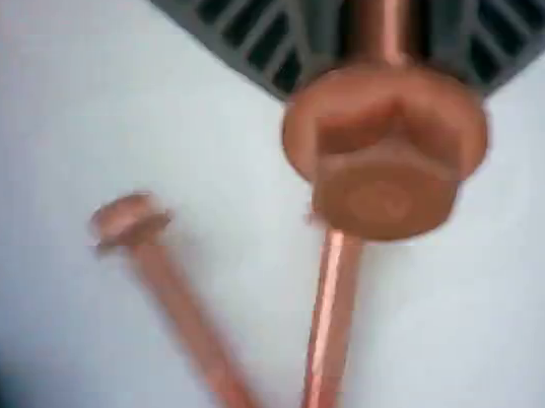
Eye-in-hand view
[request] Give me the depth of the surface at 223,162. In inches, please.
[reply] 8.6 in
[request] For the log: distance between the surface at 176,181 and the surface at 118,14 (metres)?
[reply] 0.076 m
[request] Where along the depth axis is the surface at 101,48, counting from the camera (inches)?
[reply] 7.8 in
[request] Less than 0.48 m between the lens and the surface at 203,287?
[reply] yes
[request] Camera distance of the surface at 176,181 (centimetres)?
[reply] 22.0 cm
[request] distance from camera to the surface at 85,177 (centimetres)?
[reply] 21.6 cm
